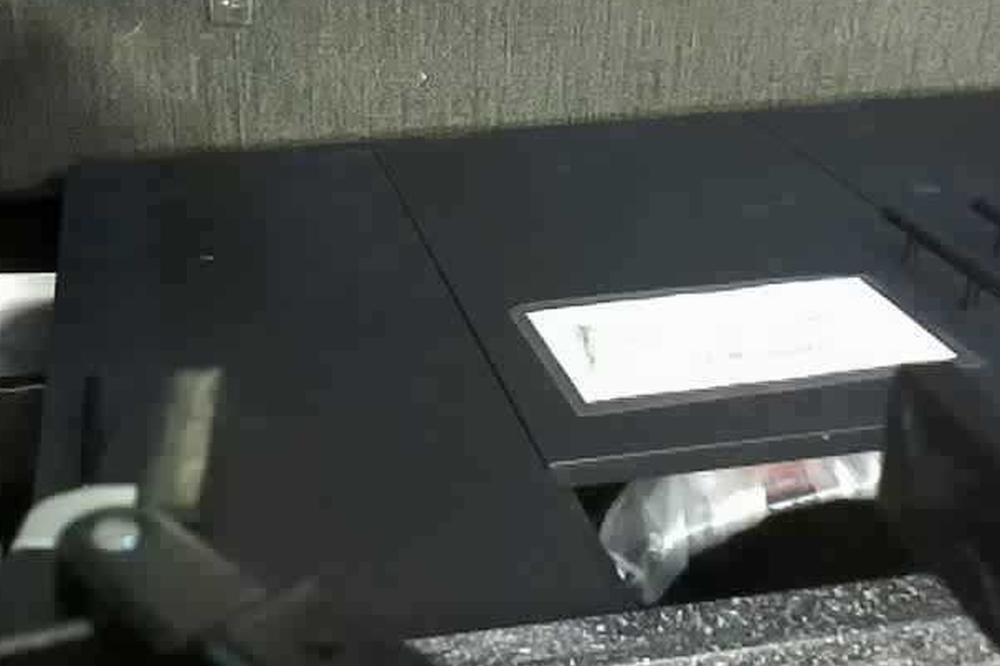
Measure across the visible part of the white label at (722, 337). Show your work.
True size ≈ 27.2 cm
Edge pixels: (554, 357), (907, 317)
Apparent size = sqrt((907 - 554)^2 + (357 - 317)^2) = 355 px
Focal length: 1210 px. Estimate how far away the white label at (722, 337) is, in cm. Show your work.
Depth = focal length * true size / apparent size = 1210 * 27.2 / 355 = 92.7 cm
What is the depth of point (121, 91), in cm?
126.2
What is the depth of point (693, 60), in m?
1.35
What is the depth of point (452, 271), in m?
0.98
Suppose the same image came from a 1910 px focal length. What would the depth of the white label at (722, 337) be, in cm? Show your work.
Depth = focal length * true size / apparent size = 1910 * 27.2 / 355 = 146.3 cm
